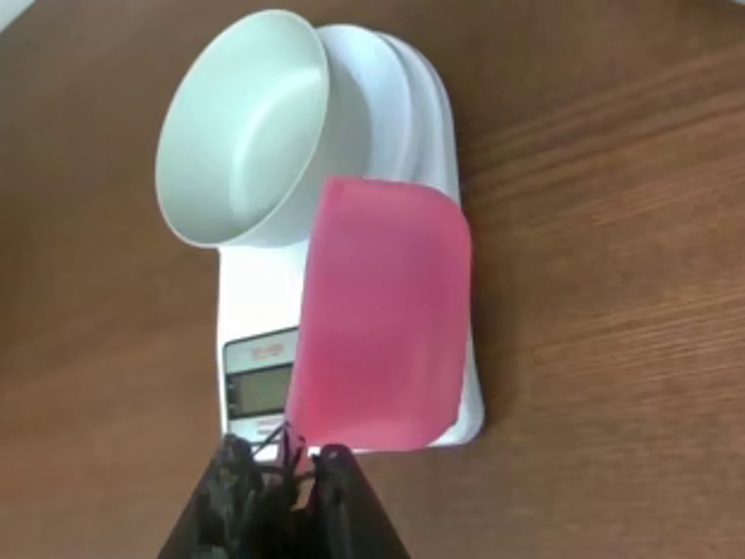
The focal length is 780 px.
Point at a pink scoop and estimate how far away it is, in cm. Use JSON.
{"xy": [378, 378], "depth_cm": 10.6}
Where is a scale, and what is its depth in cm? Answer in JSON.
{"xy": [388, 65], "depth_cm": 38.0}
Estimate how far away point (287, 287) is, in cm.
40.1
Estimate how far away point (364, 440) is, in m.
0.10
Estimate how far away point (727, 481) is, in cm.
26.2
